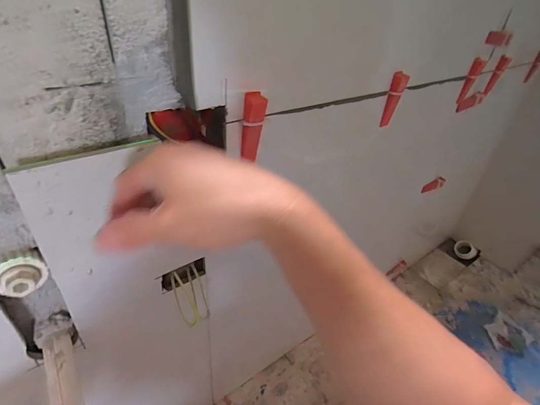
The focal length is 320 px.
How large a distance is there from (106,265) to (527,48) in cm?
97.9

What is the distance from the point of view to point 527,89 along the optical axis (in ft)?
2.520

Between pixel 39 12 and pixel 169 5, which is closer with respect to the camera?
pixel 39 12

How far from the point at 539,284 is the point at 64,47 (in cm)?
125.2

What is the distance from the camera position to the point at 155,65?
0.920 feet

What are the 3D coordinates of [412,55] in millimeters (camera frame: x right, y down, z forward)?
(383, -394, 869)

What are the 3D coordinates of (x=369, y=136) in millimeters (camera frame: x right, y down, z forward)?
(358, -239, 1169)

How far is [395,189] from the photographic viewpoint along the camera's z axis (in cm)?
118.7

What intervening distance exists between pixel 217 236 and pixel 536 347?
99.9 cm

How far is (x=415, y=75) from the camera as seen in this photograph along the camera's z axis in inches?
35.27

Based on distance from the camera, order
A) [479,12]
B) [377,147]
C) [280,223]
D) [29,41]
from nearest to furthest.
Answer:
1. [280,223]
2. [29,41]
3. [479,12]
4. [377,147]

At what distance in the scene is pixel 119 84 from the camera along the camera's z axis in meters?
0.272

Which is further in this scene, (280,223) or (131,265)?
(131,265)

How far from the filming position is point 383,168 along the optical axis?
119.0 centimetres

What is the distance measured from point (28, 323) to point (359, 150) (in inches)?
44.18

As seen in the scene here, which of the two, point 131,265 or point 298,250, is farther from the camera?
point 131,265

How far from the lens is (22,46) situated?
223 millimetres

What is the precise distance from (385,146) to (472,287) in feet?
1.707

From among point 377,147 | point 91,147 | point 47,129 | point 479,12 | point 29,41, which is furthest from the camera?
point 377,147

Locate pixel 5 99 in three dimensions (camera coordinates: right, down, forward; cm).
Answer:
(-18.9, -7.4, 23.2)

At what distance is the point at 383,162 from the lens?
1176 millimetres

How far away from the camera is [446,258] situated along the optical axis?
1040mm

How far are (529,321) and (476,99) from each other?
25.65 inches
